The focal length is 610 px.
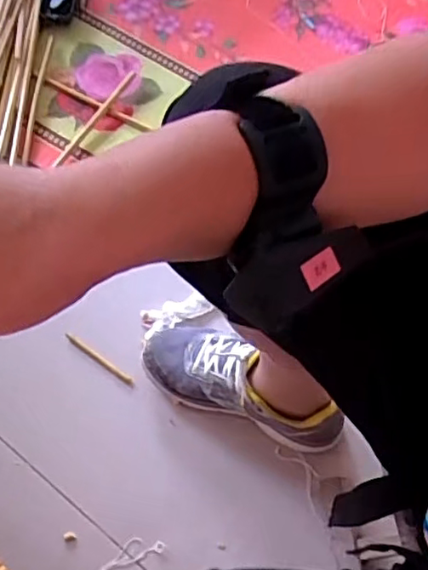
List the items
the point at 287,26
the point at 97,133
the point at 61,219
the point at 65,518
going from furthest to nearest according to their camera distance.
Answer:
the point at 287,26 > the point at 97,133 > the point at 65,518 > the point at 61,219

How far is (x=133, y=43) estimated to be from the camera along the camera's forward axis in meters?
0.988

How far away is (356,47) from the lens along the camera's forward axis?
1.035 m

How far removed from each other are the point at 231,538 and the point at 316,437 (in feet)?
0.494

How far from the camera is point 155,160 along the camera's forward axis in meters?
0.241

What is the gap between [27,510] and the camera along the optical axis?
2.190 ft

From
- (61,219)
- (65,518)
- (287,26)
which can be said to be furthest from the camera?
(287,26)

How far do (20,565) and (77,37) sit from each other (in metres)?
0.766

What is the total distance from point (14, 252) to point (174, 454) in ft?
1.855

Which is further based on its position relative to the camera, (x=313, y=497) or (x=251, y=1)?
(x=251, y=1)

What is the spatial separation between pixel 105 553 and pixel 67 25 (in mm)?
769

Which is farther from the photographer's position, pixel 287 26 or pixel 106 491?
pixel 287 26

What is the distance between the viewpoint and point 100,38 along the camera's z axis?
98.1 centimetres

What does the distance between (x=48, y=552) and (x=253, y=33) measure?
80.8 centimetres

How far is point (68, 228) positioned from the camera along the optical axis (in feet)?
0.692

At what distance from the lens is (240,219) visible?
26.6 centimetres

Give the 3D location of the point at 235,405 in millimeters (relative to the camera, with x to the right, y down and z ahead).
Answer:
(25, 140, 699)

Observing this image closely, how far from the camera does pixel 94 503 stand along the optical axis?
0.688 meters

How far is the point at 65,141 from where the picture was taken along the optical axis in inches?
35.58

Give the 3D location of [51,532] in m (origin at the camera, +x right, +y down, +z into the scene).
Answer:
(-0.183, 0.278, 0.658)

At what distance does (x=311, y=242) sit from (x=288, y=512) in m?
0.499

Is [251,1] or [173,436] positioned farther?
[251,1]

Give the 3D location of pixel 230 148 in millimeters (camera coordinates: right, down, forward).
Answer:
(6, -55, 256)
